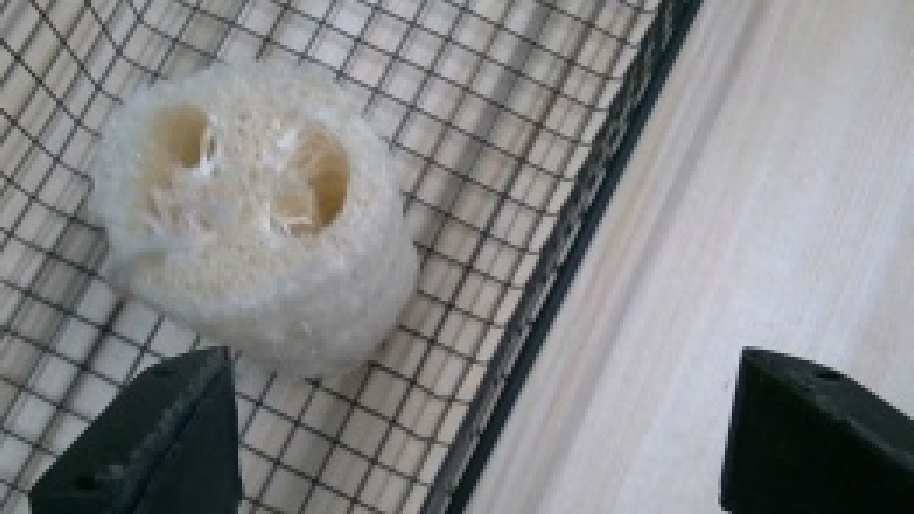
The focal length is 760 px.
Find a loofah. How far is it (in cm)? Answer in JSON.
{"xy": [253, 215], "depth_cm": 15.2}
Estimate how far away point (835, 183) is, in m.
0.248
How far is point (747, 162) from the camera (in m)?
0.247
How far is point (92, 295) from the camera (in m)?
0.229
